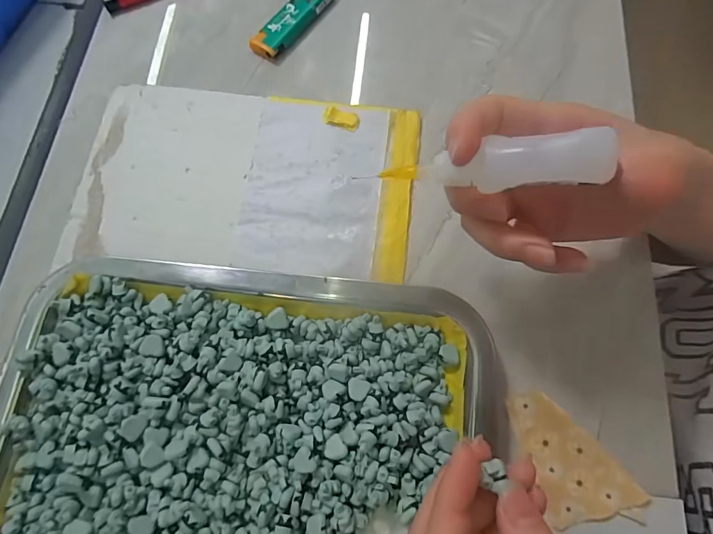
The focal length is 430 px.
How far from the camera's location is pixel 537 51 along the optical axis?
0.33 m

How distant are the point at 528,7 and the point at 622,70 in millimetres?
90

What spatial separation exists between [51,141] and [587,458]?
393 millimetres

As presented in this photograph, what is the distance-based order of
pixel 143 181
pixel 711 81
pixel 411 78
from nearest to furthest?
1. pixel 143 181
2. pixel 411 78
3. pixel 711 81

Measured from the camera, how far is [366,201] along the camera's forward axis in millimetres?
282

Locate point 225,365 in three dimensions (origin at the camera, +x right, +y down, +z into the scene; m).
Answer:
(-0.070, 0.053, 0.232)

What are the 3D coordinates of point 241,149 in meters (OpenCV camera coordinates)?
(-0.078, -0.080, 0.293)

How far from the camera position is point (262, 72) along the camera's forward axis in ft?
1.03

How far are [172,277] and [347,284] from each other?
0.10 m

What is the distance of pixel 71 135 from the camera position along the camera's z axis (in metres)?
0.30

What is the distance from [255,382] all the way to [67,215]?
17.1 cm

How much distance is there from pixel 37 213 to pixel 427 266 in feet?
0.84

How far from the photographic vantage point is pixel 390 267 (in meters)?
0.27

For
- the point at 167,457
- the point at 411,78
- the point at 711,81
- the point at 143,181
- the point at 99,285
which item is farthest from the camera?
the point at 711,81

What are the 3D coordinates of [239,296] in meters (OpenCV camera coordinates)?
(-0.068, 0.017, 0.251)

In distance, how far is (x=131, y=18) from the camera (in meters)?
0.33

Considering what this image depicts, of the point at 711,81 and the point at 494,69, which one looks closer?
the point at 494,69

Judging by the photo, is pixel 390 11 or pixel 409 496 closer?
pixel 409 496

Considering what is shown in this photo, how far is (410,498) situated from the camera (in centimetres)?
21.6

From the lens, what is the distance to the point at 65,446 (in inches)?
8.58

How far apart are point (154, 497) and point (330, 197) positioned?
0.19 m

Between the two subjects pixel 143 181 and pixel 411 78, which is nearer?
pixel 143 181

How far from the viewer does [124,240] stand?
0.27 meters
